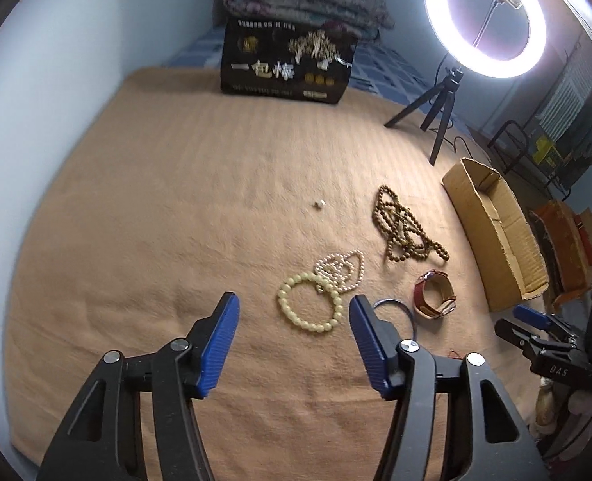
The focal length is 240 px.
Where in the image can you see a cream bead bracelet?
[291, 317]

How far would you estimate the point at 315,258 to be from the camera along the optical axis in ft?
0.818

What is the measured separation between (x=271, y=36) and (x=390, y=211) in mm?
346

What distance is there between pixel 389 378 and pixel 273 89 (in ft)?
1.468

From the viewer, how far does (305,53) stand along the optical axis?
32.9 centimetres

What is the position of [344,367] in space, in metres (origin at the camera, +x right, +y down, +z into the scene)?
(0.046, 0.119, 0.201)

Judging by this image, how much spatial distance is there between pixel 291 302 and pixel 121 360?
172mm

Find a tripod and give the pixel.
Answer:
(444, 108)

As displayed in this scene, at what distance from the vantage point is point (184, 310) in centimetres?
19.6

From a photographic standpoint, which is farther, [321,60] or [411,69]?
[411,69]

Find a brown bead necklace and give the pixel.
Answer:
[403,233]

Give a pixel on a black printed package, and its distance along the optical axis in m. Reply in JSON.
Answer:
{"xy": [287, 65], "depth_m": 0.340}

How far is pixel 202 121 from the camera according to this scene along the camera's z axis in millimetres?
318

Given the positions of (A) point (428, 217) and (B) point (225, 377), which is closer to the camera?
(B) point (225, 377)

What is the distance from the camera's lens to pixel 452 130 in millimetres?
532

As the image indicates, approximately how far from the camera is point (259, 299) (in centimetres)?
21.6

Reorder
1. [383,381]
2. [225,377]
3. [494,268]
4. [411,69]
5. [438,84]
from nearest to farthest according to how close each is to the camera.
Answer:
[383,381] → [225,377] → [494,268] → [438,84] → [411,69]

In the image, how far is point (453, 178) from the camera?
0.341 metres

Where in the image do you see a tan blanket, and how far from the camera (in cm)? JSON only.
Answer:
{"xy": [135, 225], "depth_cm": 22.0}

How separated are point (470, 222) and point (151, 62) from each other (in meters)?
0.783

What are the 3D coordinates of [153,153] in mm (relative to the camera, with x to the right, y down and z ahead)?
(-192, -118, 269)

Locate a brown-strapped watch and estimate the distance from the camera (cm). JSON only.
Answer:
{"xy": [436, 299], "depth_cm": 25.6}

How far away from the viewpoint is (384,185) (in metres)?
0.320
